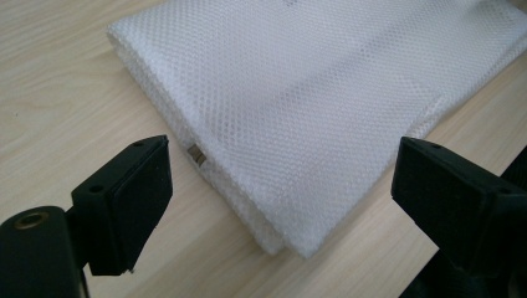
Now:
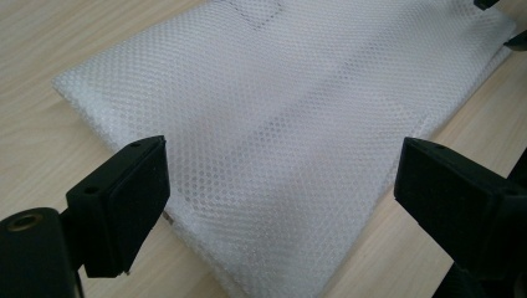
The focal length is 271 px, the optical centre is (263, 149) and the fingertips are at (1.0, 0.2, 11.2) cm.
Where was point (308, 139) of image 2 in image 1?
[329, 104]
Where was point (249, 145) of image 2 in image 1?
[276, 103]
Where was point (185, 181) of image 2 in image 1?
[218, 125]
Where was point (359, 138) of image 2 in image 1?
[376, 108]
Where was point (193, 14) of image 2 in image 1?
out of view
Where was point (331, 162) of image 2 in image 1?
[348, 125]
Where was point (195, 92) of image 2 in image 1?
[231, 51]
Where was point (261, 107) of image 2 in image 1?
[288, 72]
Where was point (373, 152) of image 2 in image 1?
[388, 120]
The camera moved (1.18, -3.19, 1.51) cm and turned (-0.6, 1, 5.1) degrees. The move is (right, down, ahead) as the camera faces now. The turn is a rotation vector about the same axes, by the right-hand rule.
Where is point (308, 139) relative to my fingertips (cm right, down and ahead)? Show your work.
In image 1: (329, 104)
Lens distortion: small
Without the rotation = (329, 104) rotated by (0.6, -1, -5.1) degrees = (320, 96)
Shift in y = 96 − 139 = -43 px
Pixels from centre = 96 − 149 = -53 px
Depth = (focal length × move down − pixels from centre × move ahead) / shift = (271 × (-3.19) − (-53) × 1.51) / (-43) = (-864.49 − (-80.03)) / (-43) = -784.46 / (-43) = 18.2 cm
Right of the camera = (x − centre x) × depth / focal length = (308 − 263) × 18.2 / 271 = 3.0 cm
Down from the camera = (y − centre y) × depth / focal length = (139 − 149) × 18.2 / 271 = -0.7 cm
Offset = (right, down, depth) − fingertips = (3.0, -0.7, 18.2) − (1.0, 0.2, 11.2) = (2.0, -0.9, 7.0) cm
Between the fingers? no
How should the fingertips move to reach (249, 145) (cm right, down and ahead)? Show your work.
In image 1: (276, 103)
Lens distortion: small
Without the rotation = (276, 103) rotated by (0.6, -1, -5.1) degrees = (267, 99)
Shift in y = 99 − 145 = -46 px
Pixels from centre = 99 − 149 = -50 px
Depth = (focal length × move down − pixels from centre × move ahead) / shift = (271 × (-3.19) − (-50) × 1.51) / (-46) = (-864.49 − (-75.5)) / (-46) = -788.99 / (-46) = 17.2 cm
Right of the camera = (x − centre x) × depth / focal length = (249 − 263) × 17.2 / 271 = -0.9 cm
Down from the camera = (y − centre y) × depth / focal length = (145 − 149) × 17.2 / 271 = -0.3 cm
Offset = (right, down, depth) − fingertips = (-0.9, -0.3, 17.2) − (1.0, 0.2, 11.2) = (-1.9, -0.5, 6.0) cm
Between the fingers? no
